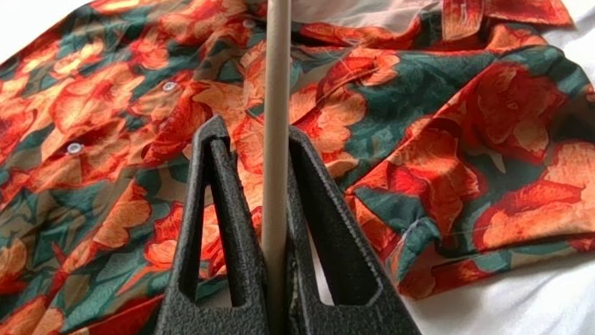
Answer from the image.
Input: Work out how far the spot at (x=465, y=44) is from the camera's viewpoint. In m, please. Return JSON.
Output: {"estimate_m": 0.430}
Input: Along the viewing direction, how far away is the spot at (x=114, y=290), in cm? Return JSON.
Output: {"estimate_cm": 35.6}
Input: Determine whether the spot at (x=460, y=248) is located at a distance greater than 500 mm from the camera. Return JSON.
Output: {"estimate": false}
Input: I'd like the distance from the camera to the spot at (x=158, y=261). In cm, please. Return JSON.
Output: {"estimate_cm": 36.8}
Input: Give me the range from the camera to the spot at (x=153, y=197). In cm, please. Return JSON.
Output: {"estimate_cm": 41.2}
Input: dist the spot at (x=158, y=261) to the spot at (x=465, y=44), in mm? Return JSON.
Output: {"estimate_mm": 274}
